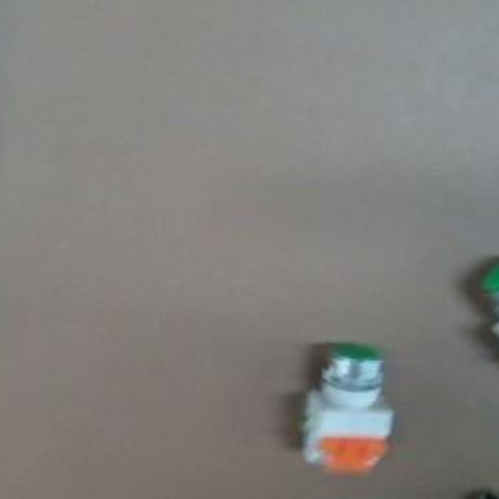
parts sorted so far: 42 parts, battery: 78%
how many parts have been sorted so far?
42 parts
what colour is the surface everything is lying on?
it's a greyish brown.
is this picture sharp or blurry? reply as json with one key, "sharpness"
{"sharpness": "blurry"}
To grasp the green buttons at 347,408, what opening width is needed in centimetres?
A gripper closing on the green buttons at 347,408 needs an opening of about 4.4cm.
From where this photo was taken, how far away is the green buttons at 347,408 in centimetres?
The camera is separated from the green buttons at 347,408 by 38.6cm.
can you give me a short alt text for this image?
a few small parts, some cut off at the edge, lie on a plain surface.
Give me a length estimate for the green buttons at 347,408. Report lengths in centimetres.
From one end to the other, the green buttons at 347,408 are roughly 6.6cm.
